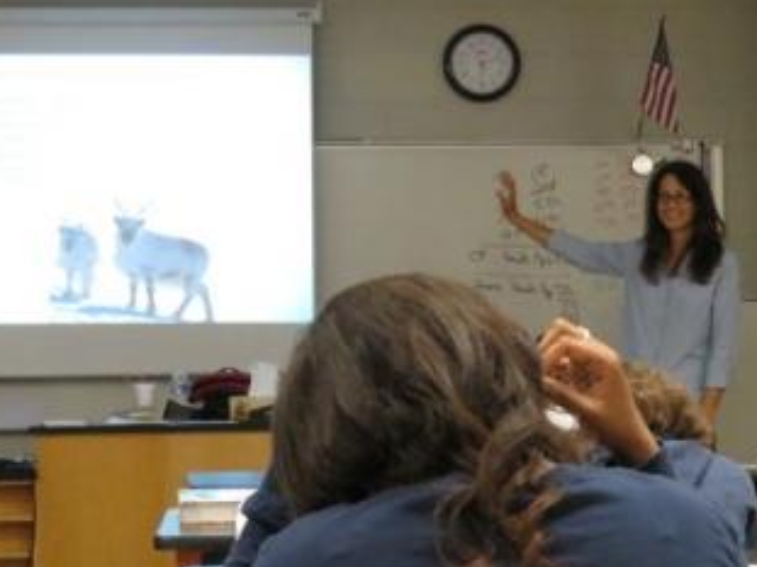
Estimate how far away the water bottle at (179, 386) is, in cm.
579.1
